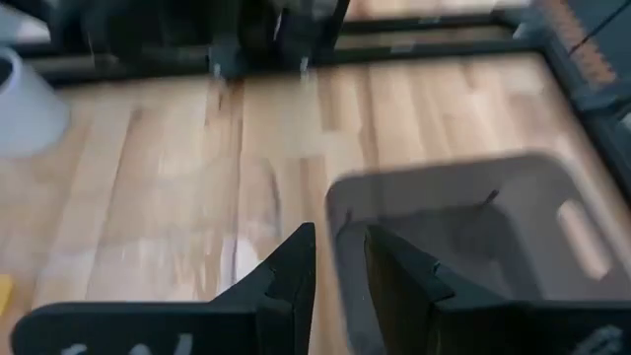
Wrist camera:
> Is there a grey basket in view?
Yes
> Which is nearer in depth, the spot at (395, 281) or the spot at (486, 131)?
spot at (395, 281)
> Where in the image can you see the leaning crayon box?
Leaning crayon box not visible
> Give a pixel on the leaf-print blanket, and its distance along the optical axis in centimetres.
Not in this picture
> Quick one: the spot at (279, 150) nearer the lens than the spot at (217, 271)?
No
